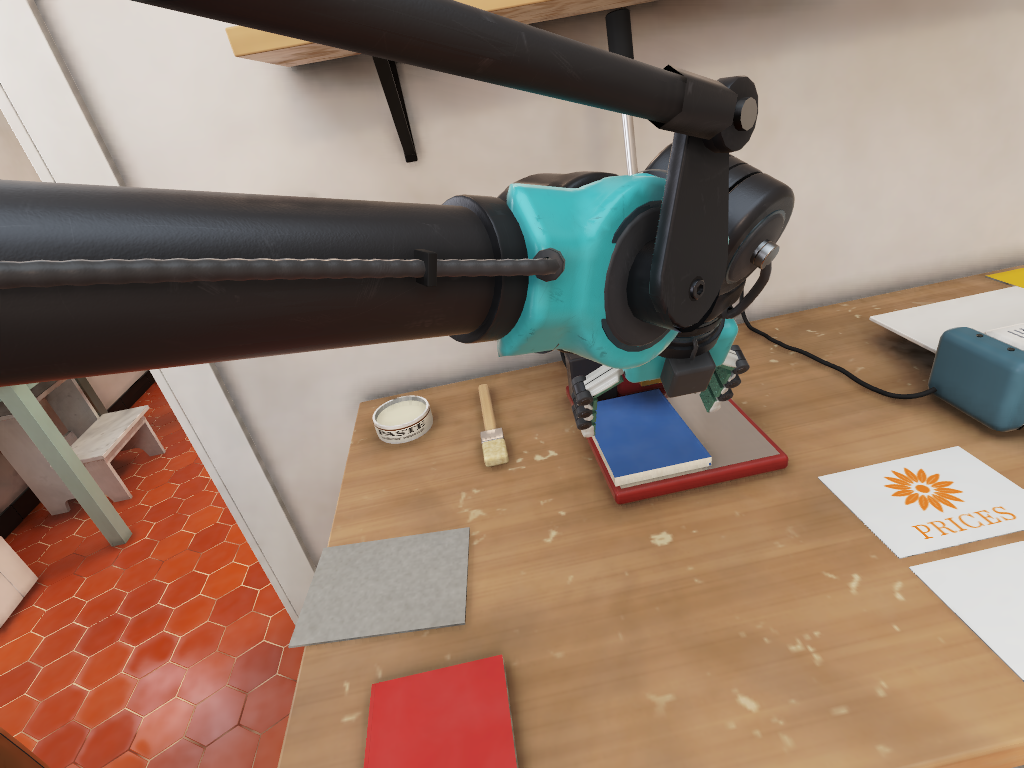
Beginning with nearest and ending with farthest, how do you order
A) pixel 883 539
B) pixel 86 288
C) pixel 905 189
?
1. pixel 86 288
2. pixel 883 539
3. pixel 905 189

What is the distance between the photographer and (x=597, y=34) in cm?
66.5

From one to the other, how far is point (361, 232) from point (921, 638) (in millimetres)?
479

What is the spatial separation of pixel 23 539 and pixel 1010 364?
3.025 m

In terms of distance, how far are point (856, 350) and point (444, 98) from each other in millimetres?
657

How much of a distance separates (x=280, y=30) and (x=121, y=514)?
267.4 centimetres

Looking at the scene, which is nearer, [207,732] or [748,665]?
[748,665]

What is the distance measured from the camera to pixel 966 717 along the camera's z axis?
1.134ft

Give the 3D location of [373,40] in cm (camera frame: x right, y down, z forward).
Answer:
(-2.9, -7.2, 11.1)

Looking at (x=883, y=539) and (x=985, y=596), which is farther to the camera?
(x=883, y=539)

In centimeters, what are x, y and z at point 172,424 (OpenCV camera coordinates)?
(-179.9, 21.5, 280.6)

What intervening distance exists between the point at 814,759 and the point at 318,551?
2.871ft

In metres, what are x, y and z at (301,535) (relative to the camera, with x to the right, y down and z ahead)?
(-0.390, 0.281, 0.982)

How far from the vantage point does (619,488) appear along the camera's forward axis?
0.556m

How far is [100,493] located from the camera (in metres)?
1.941

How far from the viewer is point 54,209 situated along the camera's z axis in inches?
5.21

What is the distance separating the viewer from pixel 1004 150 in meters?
0.810

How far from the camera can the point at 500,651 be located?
1.436 ft

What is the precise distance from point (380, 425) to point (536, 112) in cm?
46.6

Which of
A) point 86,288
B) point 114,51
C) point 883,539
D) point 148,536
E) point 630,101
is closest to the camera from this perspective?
point 86,288

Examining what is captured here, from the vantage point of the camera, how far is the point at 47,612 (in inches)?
69.81

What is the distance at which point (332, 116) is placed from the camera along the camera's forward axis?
0.669 m

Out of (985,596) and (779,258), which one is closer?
(985,596)
